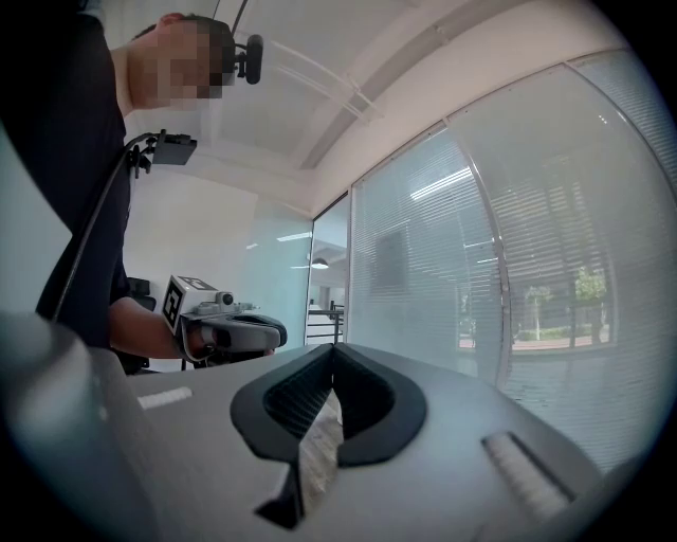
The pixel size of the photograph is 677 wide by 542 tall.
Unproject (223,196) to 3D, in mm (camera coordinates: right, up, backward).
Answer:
(-1185, 728, -1430)

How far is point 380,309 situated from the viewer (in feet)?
3.272

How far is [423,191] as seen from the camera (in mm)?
847

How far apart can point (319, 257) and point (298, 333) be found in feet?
3.233

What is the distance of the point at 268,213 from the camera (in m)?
1.722

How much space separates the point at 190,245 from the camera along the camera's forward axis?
47.50 inches

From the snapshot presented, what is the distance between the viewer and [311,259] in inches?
78.33

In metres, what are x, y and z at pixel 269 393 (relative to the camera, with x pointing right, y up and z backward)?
(-0.026, -0.050, -0.051)

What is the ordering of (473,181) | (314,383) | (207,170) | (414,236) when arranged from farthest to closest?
(207,170)
(414,236)
(473,181)
(314,383)

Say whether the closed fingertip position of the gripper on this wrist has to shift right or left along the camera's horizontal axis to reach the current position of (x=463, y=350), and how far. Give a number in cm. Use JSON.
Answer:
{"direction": "right", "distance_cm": 58.5}

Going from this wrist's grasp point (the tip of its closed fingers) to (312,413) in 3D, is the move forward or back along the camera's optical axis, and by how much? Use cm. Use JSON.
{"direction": "back", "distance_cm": 3.4}

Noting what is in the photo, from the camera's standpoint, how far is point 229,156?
1.631 metres

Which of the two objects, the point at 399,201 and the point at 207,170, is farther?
the point at 207,170

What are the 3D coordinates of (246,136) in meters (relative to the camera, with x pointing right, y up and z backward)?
(-1.187, 1.733, -1.650)

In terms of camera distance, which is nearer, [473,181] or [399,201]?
[473,181]

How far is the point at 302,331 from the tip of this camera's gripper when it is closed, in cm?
186.6

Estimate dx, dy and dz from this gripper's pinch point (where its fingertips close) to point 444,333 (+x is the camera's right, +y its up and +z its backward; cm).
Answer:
(53.3, -27.9, -54.3)

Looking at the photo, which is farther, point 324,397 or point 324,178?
point 324,178

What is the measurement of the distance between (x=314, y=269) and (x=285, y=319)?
2.290ft

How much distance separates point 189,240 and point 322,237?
142.7 cm

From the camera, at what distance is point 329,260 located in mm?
2073

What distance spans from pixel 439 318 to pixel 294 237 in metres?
1.674

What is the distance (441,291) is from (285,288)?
1.506 m

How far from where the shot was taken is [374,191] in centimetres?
120.0

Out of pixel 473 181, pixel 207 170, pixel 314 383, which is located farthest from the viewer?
pixel 207 170

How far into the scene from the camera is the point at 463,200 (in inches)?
25.48

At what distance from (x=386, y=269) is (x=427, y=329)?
0.441 m
